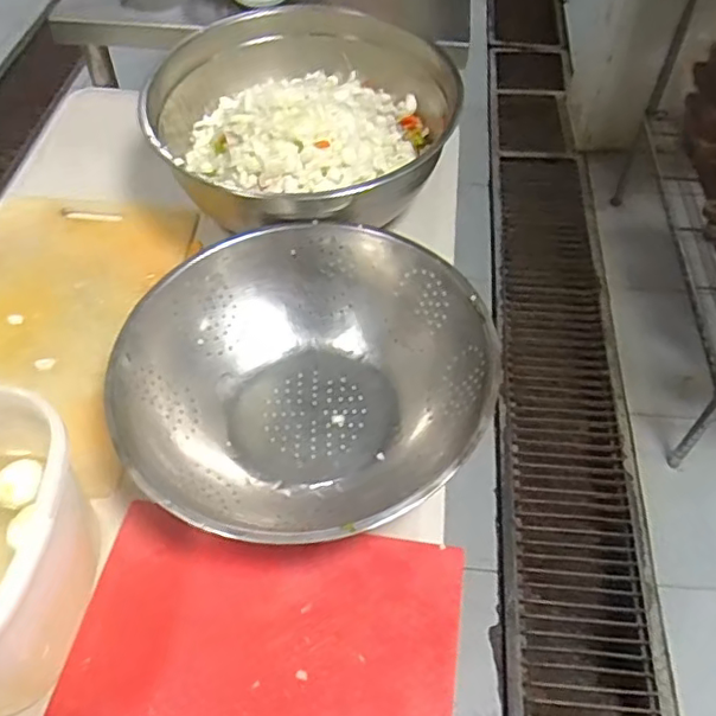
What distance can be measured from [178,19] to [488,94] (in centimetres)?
175.9

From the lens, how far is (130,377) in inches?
24.81

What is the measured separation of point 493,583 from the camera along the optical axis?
4.331 feet

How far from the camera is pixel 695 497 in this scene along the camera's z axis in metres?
1.470

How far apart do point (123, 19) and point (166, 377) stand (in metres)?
0.663

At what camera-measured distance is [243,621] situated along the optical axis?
1.830 ft

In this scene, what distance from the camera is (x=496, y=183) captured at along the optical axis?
2.143 meters

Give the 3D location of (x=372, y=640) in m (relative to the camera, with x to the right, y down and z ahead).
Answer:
(0.012, 0.230, 0.547)

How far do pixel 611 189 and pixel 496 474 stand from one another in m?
1.142

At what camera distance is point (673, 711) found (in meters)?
1.203

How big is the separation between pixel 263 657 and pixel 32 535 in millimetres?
207

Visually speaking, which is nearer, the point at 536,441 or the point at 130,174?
the point at 130,174

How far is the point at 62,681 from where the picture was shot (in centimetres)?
53.0

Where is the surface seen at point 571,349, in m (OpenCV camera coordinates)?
(0.549, -0.023, 1.726)

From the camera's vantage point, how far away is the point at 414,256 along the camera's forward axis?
698mm

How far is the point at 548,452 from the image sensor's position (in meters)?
1.561

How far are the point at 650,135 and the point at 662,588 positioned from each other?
1172 mm

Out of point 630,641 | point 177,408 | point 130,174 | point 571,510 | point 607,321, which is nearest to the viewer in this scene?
point 177,408

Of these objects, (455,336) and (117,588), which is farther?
(455,336)

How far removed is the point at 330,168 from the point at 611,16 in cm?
173.9

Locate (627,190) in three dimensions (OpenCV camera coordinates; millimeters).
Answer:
(816, -508, 2036)

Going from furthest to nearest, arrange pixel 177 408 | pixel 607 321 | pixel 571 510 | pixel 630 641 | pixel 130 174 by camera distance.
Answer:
pixel 607 321 → pixel 571 510 → pixel 630 641 → pixel 130 174 → pixel 177 408

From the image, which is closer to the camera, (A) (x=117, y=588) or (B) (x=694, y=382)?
(A) (x=117, y=588)
